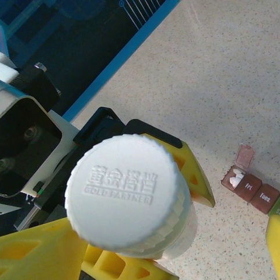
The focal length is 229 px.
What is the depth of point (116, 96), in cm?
62.7
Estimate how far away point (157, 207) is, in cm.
7.4
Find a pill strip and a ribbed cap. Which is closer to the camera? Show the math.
Pill strip: at (259, 195), depth ≈ 33.7 cm
Ribbed cap: at (129, 195), depth ≈ 7.6 cm
Compare the depths: 7.6 < 33.7
Closer: ribbed cap
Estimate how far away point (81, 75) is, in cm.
70.2
